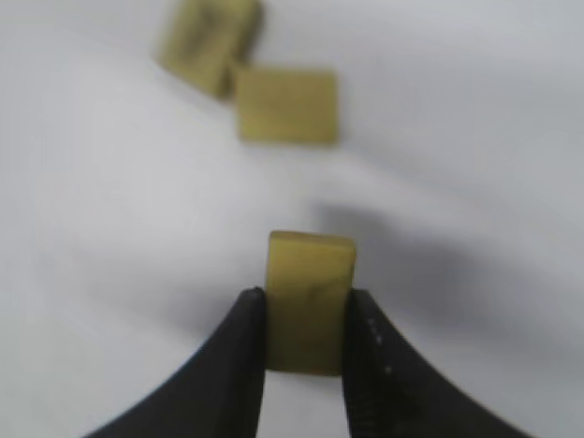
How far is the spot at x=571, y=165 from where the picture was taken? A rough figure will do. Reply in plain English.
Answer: By my estimate, the spot at x=571, y=165 is 161 mm from the camera.
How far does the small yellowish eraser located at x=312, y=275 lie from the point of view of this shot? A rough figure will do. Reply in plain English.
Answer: From where the picture was taken, the small yellowish eraser located at x=312, y=275 is about 113 mm away.
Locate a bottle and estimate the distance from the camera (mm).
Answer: I can't find the bottle in this picture.
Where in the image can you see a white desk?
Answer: x=481, y=134
